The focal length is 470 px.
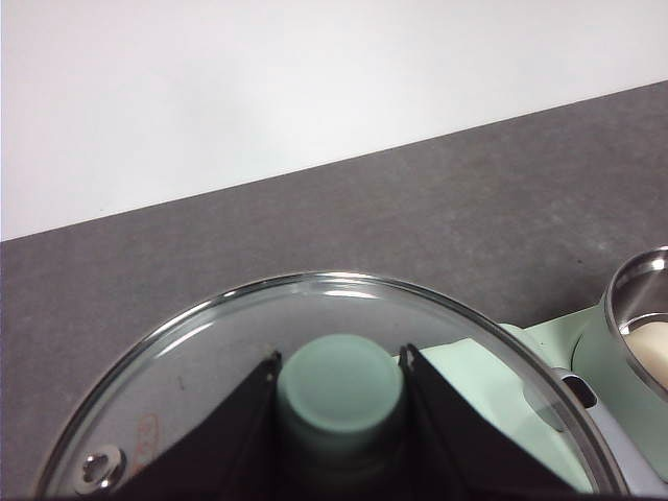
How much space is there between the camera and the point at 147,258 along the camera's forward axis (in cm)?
58.5

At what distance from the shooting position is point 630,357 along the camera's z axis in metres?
0.310

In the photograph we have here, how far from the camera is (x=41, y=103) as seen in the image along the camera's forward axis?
531 millimetres

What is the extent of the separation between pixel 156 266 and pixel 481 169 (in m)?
0.454

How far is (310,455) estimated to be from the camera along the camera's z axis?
9.7cm

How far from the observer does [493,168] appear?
67.1 centimetres

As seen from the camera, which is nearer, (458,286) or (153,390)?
(153,390)

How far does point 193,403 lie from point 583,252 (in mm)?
523

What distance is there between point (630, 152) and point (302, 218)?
0.478 meters

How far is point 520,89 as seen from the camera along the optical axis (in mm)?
727

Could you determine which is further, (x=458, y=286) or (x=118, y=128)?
(x=118, y=128)

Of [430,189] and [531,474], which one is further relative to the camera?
[430,189]

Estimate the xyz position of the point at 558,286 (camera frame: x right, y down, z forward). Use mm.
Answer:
(240, 39, 526)

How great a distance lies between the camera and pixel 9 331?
517 mm

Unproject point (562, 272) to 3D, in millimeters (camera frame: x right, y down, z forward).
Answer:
(249, 25, 539)

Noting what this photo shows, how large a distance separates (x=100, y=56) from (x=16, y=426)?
38.5cm

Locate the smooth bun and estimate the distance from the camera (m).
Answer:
(649,350), 0.334 m

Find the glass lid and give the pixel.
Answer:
[210, 346]

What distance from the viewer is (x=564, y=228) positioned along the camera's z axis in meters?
0.585
